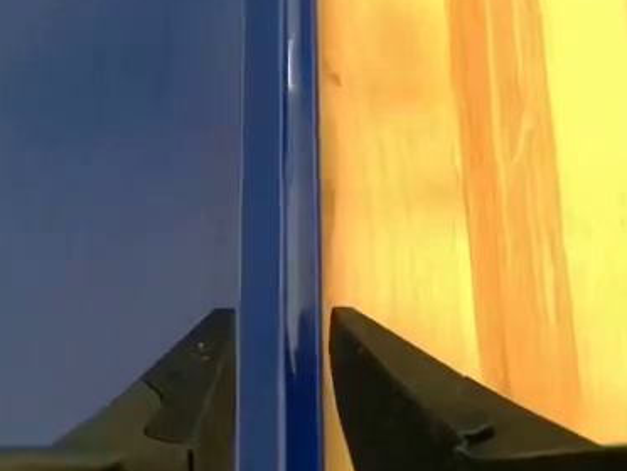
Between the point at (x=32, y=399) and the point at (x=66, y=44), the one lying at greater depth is the point at (x=66, y=44).
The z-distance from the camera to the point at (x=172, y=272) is 14.7 centimeters.
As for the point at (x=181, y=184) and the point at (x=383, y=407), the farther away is the point at (x=181, y=184).
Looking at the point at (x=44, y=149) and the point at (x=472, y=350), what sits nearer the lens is the point at (x=472, y=350).
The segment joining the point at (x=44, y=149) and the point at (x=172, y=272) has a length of 5.6 centimeters.
